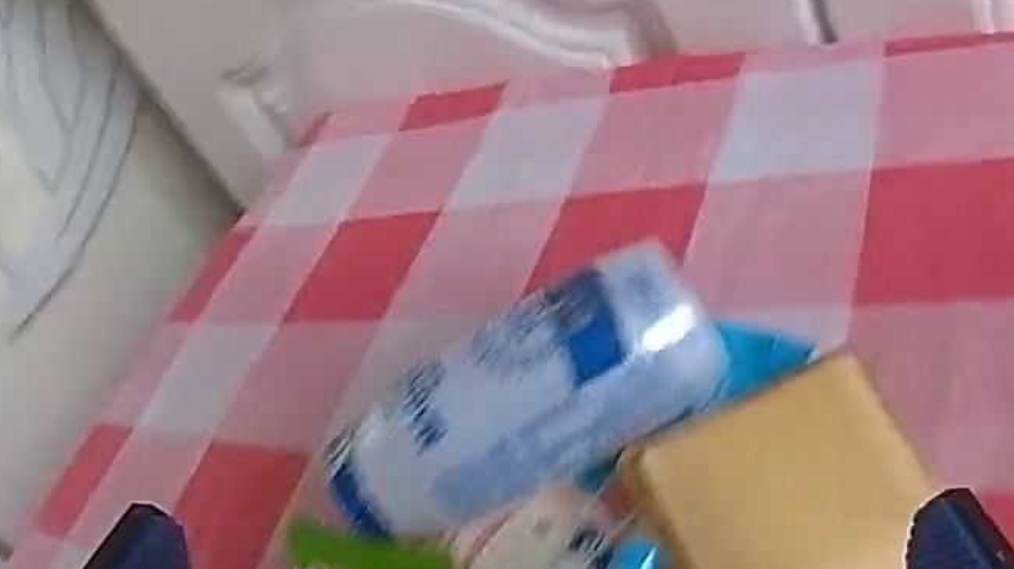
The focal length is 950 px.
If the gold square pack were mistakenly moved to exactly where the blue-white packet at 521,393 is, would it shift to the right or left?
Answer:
left
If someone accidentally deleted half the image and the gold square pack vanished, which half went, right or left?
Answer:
right
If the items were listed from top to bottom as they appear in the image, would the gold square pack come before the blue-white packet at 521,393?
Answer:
no
